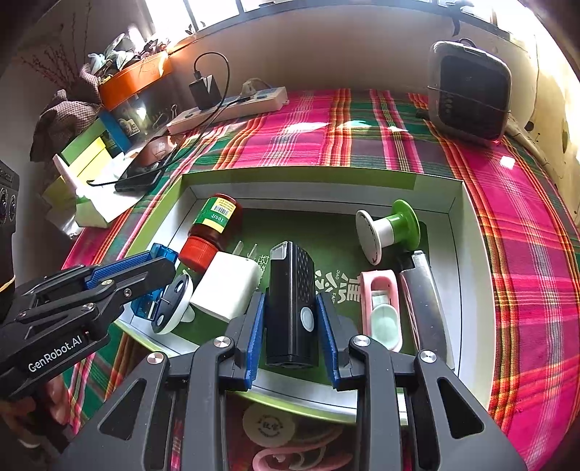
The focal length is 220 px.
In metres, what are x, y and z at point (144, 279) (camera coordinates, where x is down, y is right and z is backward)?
(0.021, -0.082, -0.107)

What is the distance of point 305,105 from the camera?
322 millimetres

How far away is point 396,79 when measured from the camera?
1.049 feet

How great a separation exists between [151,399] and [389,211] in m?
0.173

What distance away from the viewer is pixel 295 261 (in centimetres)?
11.8

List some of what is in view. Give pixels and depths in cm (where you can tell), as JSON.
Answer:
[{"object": "white charger plug", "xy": [228, 286], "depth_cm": 12.6}, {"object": "round black-and-white disc", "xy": [174, 304], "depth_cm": 12.2}, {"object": "pink holder", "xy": [381, 304], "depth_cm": 9.9}, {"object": "small grey heater", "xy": [468, 98]}, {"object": "red-capped bottle", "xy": [214, 225], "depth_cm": 14.7}, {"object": "translucent blue case", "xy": [160, 252], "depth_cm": 13.5}]

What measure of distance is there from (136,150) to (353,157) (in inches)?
20.34

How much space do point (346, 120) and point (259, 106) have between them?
15.5 centimetres

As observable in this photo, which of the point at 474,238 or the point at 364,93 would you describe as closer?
the point at 474,238

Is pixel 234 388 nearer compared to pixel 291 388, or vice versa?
pixel 234 388

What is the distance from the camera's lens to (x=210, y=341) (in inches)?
3.07

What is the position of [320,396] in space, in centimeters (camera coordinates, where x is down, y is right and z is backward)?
(8.1, 1.7, -9.8)

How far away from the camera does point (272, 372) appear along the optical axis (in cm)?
11.0

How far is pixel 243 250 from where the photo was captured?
16.5 centimetres

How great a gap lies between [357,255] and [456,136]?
9.32 inches

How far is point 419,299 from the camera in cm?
10.6

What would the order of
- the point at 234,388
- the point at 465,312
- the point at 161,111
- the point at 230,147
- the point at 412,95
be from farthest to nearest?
the point at 161,111, the point at 412,95, the point at 230,147, the point at 465,312, the point at 234,388

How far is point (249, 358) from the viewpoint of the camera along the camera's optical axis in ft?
0.242
